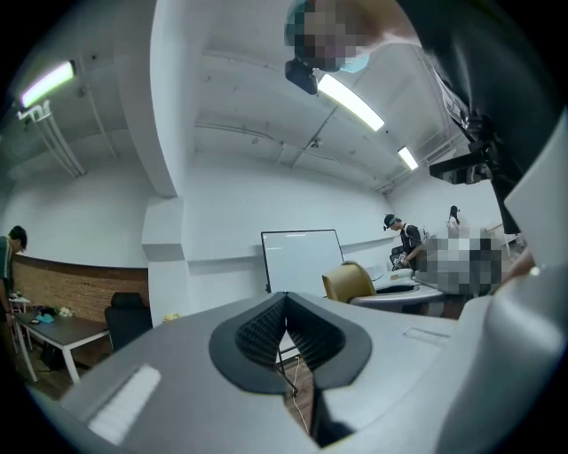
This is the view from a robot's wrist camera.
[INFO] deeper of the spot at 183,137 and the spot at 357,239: the spot at 357,239
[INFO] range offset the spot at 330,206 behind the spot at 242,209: 0.81 m
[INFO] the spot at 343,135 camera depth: 2.08 m
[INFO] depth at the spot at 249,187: 1.88 m
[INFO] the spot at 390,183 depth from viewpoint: 3.55 m
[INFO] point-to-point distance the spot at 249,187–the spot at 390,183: 4.27 m
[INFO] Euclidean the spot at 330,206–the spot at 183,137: 2.52 m
